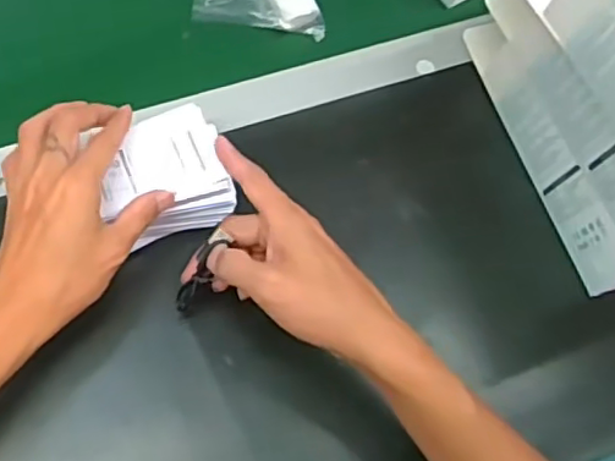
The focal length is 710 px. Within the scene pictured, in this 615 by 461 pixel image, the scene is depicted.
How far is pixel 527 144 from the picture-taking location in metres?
0.575

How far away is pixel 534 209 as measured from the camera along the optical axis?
580mm

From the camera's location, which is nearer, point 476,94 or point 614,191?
point 614,191

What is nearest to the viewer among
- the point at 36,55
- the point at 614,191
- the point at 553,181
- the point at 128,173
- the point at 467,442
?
the point at 467,442

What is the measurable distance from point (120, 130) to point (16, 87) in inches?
14.52

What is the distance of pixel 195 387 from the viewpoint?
46.2 cm

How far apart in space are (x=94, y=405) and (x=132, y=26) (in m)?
0.474

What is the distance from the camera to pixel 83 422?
44.0 cm

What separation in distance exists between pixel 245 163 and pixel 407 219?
154mm

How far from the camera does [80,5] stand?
0.732 meters

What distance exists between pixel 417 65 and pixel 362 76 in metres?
0.046

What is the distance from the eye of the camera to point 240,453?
18.00 inches

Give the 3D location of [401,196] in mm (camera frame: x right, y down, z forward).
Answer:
(67, -26, 549)

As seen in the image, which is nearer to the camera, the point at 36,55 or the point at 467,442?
the point at 467,442

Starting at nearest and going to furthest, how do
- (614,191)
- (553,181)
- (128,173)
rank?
1. (128,173)
2. (614,191)
3. (553,181)

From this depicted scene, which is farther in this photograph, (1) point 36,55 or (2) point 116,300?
(1) point 36,55

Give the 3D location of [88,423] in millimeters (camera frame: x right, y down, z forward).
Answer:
(-141, 125, 440)

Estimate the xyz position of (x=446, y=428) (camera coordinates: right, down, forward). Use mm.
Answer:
(72, 107, 404)

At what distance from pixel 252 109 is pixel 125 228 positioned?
0.671 ft

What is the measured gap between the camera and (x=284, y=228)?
1.355ft

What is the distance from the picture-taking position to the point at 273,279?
1.315 feet

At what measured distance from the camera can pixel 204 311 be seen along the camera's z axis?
1.567 feet

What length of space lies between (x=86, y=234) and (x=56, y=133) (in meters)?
0.066
